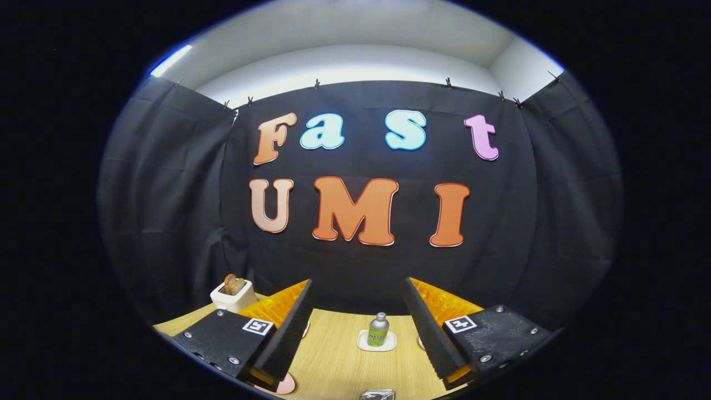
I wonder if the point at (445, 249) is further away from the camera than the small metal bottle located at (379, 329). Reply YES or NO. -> YES
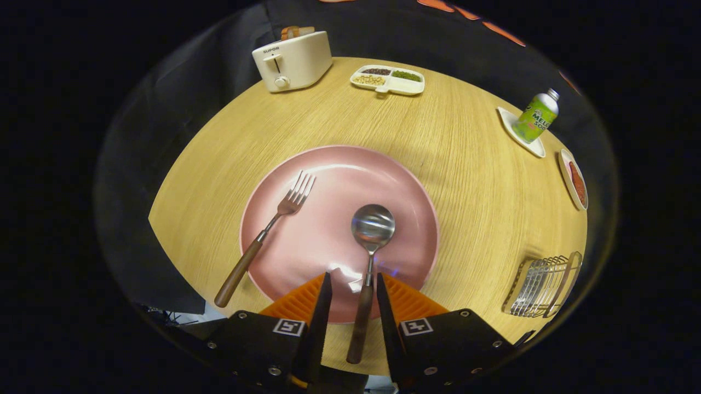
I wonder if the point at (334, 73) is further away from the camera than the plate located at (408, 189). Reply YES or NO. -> YES
